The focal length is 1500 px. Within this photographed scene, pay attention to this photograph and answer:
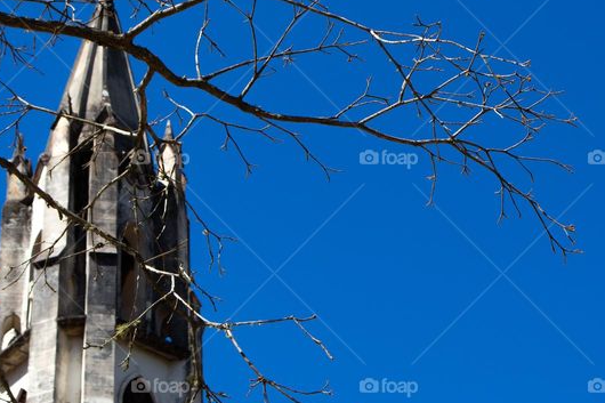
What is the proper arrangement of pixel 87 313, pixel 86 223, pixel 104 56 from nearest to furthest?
pixel 86 223
pixel 87 313
pixel 104 56

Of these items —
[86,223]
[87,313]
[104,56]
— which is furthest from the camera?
[104,56]

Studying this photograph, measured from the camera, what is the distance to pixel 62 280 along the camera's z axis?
24.5 metres

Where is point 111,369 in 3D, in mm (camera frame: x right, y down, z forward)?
(-2979, 2616, 23512)

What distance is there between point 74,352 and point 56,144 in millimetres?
4477

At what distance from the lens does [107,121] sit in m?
25.3

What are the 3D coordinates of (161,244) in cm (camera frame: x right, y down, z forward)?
(-233, 72, 2488)

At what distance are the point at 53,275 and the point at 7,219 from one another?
2.69 metres

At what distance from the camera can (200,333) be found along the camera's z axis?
770 centimetres

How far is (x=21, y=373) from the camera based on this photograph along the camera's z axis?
957 inches

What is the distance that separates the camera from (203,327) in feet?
20.5

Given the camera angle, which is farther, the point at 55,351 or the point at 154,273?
the point at 55,351

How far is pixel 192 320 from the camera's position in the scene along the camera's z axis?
20.7ft

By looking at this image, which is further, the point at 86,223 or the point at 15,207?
the point at 15,207

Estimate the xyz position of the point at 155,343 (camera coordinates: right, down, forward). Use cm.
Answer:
(-237, 229, 2439)

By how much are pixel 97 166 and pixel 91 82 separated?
1.81m

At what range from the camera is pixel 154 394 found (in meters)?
24.2

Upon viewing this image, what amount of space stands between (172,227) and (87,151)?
6.43 feet

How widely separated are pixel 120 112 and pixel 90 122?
20.2 meters

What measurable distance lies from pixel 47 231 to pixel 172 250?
58.8 feet

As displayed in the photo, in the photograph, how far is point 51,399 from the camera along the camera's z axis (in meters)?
23.1

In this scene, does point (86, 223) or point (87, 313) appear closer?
point (86, 223)

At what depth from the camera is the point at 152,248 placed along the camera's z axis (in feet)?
80.5
